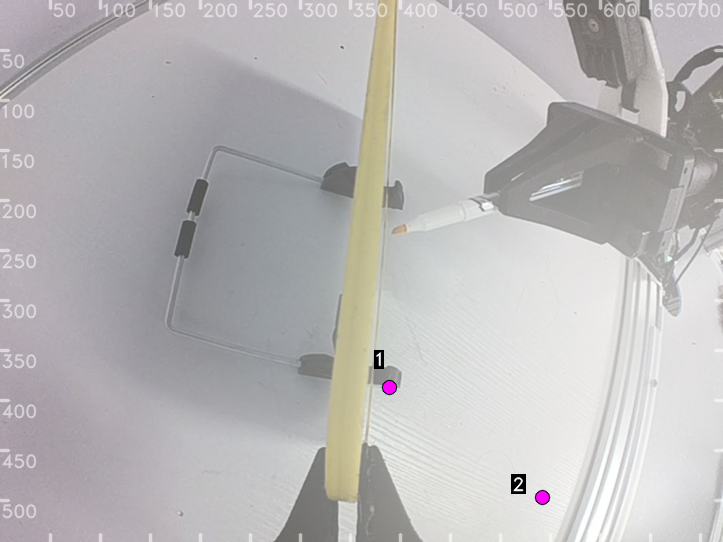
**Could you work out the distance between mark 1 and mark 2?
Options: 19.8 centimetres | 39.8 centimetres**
19.8 centimetres

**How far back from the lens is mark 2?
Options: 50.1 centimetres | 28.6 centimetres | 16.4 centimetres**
28.6 centimetres

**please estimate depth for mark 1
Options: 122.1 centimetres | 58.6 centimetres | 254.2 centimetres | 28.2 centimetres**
28.2 centimetres

